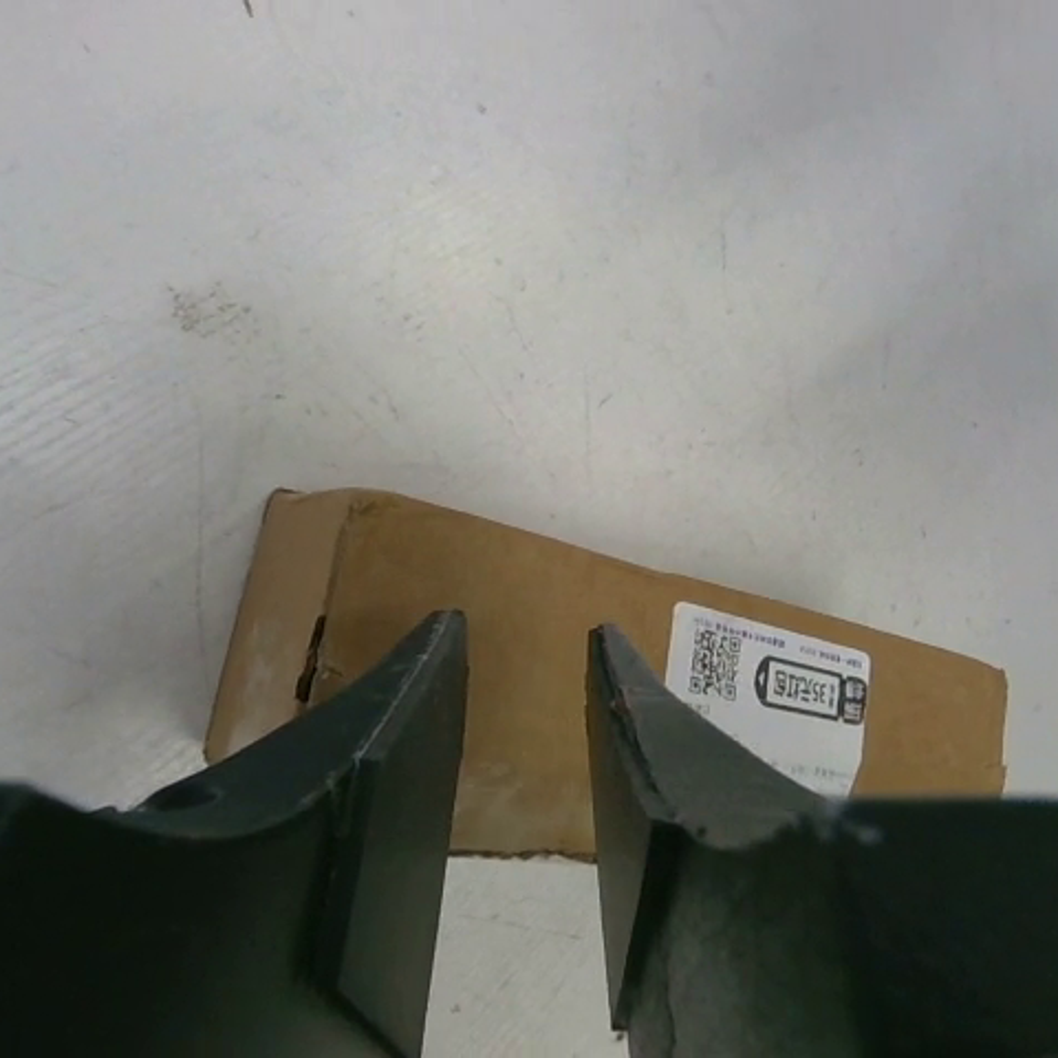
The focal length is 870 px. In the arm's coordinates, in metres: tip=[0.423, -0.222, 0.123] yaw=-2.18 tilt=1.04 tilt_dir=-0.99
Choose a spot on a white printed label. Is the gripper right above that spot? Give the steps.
White printed label: at (785, 693)
Where the gripper would land: (332, 612)
Error right in the picture ≈ 0.098 m
Error up in the picture ≈ -0.020 m
Picture right, in the arm's axes = (cos(yaw), sin(yaw)) = (cos(-2.18), sin(-2.18)) = (-0.572, -0.820)
Picture up, in the arm's axes = (-sin(yaw), cos(yaw)) = (0.820, -0.572)
Move = error right × picture right + error up × picture up = 0.098 × (-0.572, -0.820) + (-0.020) × (0.820, -0.572) = (-0.072, -0.069) m
Goal = tip + move = (0.423, -0.222) + (-0.072, -0.069) = (0.351, -0.291) m
Length of the move = √((-0.072)² + (-0.069)²) = 0.100 m
Lined up (within 0.02 m)? 0.100 ≥ 0.02, so no
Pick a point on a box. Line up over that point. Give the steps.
Box: at (364, 560)
Where the gripper would land: (332, 612)
Error right in the picture ≈ -0.016 m (measured in the arm's xy plane; from this camera angle, the point appears right of the landing spot)
Error up in the picture ≈ 0.014 m
Picture right, in the arm's axes = (cos(yaw), sin(yaw)) = (cos(-2.18), sin(-2.18)) = (-0.572, -0.820)
Picture up, in the arm's axes = (-sin(yaw), cos(yaw)) = (0.820, -0.572)
Move = error right × picture right + error up × picture up = -0.016 × (-0.572, -0.820) + 0.014 × (0.820, -0.572) = (0.021, 0.005) m
Goal = tip + move = (0.423, -0.222) + (0.021, 0.005) = (0.444, -0.217) m
Length of the move = √(0.021² + 0.005²) = 0.022 m
Lined up already (within 0.02 m)? 0.022 ≥ 0.02, so no
